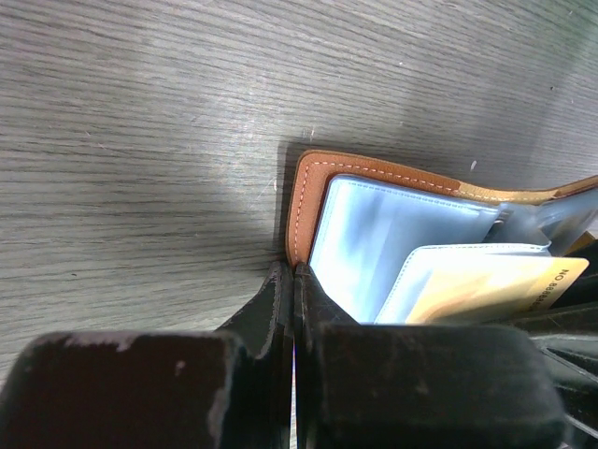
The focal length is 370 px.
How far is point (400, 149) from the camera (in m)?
0.157
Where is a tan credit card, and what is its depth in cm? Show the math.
Pixel: (484, 287)
Endpoints: (424, 289), (568, 287)
Size in the image = √((568 − 424)² + (289 − 287)²) = 144 px
Actual size ≈ 5.3 cm
Distance from the camera = focal length × actual size ÷ size in the image = 370 × 5.3 ÷ 144 = 13.6 cm
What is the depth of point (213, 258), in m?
0.134
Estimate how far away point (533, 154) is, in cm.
21.3
